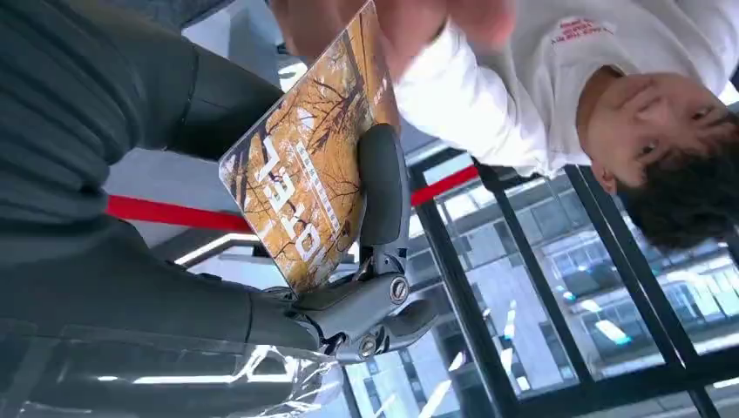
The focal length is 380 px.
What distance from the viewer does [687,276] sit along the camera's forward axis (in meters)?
2.703

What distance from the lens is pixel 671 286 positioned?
2.725 m

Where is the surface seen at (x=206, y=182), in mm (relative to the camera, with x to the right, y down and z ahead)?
(-1103, -199, 2539)

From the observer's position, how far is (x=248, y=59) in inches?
52.49

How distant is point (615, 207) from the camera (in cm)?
291.3

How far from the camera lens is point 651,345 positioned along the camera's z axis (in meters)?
2.733

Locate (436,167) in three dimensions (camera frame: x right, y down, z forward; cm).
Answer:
(63.8, -43.0, 366.2)

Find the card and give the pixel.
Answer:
(307,178)

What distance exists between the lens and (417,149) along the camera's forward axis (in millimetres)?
3417

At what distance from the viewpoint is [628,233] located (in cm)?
284.5

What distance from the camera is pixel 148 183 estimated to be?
2300 millimetres
